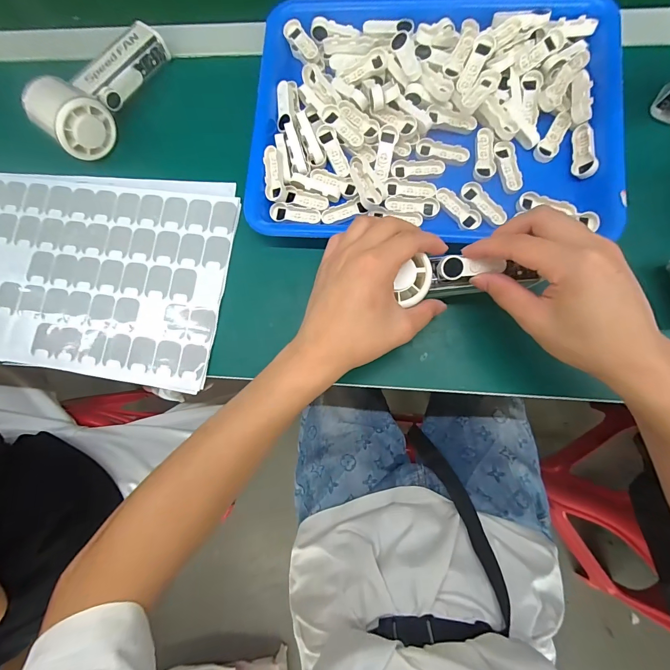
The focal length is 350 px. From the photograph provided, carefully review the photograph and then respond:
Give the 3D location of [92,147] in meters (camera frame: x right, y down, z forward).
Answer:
(-0.250, -0.194, 0.358)

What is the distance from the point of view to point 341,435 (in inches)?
19.42

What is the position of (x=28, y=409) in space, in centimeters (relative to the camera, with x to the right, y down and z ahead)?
(-50.1, 12.1, 56.6)

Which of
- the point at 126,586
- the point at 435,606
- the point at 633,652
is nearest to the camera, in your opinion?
the point at 126,586

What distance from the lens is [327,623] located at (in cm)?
38.5

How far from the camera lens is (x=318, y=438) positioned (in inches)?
19.75

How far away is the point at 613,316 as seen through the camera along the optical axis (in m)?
0.206

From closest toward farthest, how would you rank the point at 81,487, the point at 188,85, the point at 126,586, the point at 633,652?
1. the point at 126,586
2. the point at 188,85
3. the point at 81,487
4. the point at 633,652

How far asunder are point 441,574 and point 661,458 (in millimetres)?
246

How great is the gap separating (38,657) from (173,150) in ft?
1.576

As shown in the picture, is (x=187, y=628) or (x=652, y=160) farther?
(x=187, y=628)

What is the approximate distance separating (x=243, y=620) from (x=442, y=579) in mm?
889

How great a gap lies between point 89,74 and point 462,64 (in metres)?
0.364

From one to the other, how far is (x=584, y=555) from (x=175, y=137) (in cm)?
114.6

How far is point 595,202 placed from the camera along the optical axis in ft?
1.005

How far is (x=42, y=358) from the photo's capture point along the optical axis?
0.346 metres

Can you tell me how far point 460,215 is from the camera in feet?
1.077

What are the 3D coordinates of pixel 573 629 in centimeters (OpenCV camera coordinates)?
(60.9, 75.0, 88.2)

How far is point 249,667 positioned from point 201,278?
3.592 feet

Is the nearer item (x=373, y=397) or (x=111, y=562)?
(x=111, y=562)

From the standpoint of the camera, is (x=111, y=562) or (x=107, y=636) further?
(x=111, y=562)

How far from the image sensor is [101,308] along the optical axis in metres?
0.350

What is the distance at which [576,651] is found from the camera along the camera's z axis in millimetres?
860
